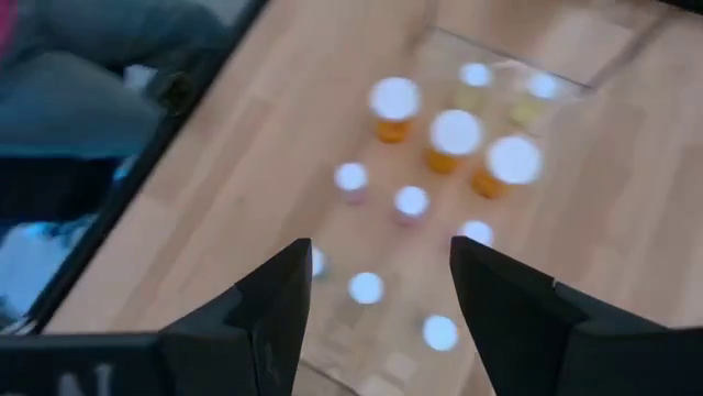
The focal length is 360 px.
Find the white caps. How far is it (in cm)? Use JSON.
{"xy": [455, 132], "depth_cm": 32.9}
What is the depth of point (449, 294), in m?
0.352
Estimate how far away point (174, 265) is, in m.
0.421
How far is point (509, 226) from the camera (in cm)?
36.8
